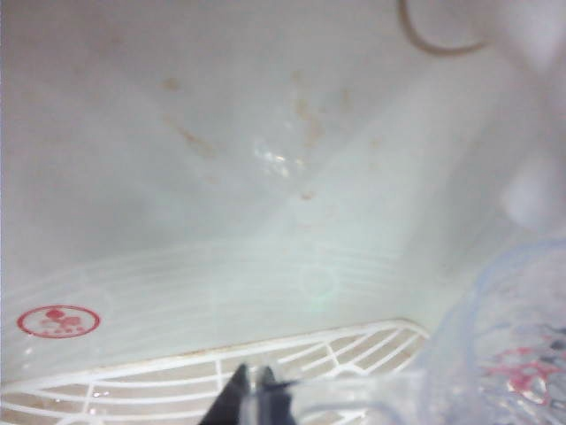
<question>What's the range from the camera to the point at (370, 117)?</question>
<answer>9.8 cm</answer>
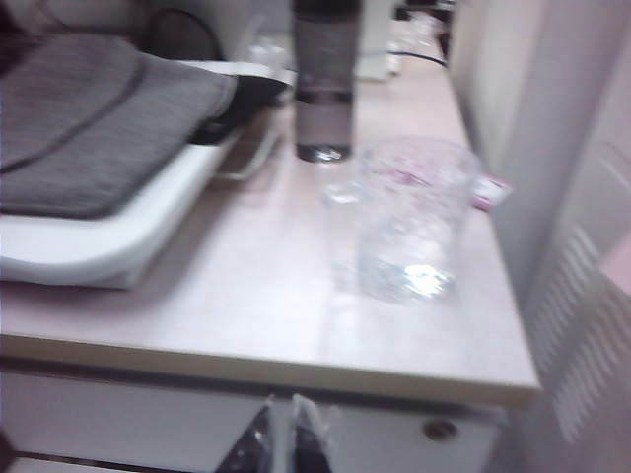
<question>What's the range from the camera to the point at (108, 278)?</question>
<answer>31.9 cm</answer>
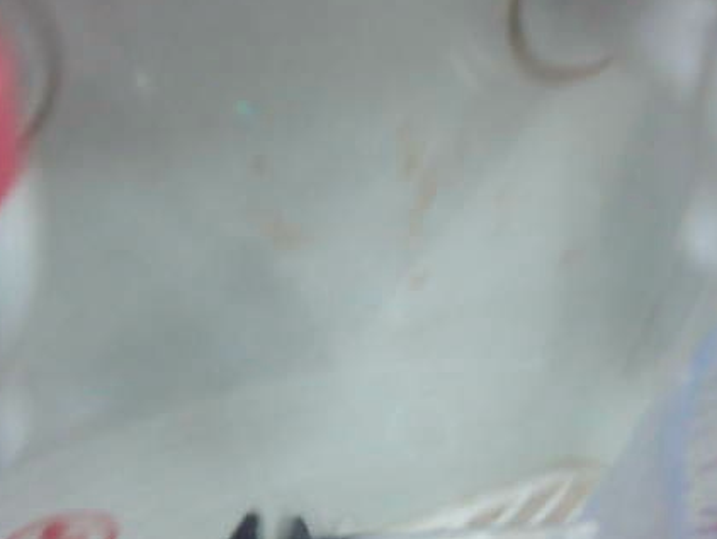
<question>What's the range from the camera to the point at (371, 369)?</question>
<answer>17.8 cm</answer>
